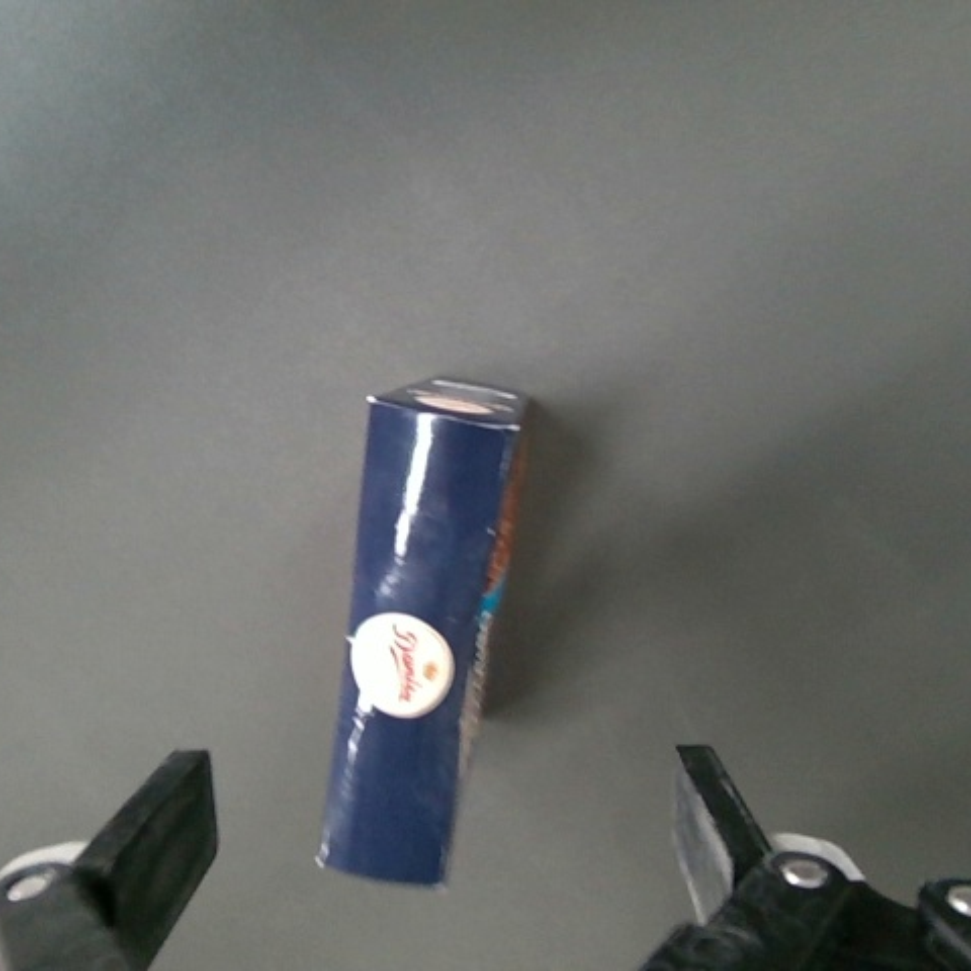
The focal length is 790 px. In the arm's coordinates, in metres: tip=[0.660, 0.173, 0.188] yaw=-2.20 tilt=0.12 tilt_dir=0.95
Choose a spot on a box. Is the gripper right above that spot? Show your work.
Box: pixel (425, 628)
Where the gripper would land: (478, 637)
Offset right in the image ≈ -0.014 m
Offset up in the image ≈ 0.004 m
Image right, in the arm's axes = (cos(yaw), sin(yaw)) = (cos(-2.20), sin(-2.20)) = (-0.589, -0.808)
Image up, in the arm's axes = (-sin(yaw), cos(yaw)) = (0.808, -0.589)
Move = offset right * image right + offset up * image up = -0.014 * (-0.589, -0.808) + 0.004 * (0.808, -0.589) = (0.011, 0.009) m
New position = tip + move = (0.660, 0.173) + (0.011, 0.009) = (0.671, 0.182) m
Distance to move = sqrt(0.011^2 + 0.009^2) = 0.014 m
Lined up (within 0.02 m)? 0.014 < 0.02, so yes
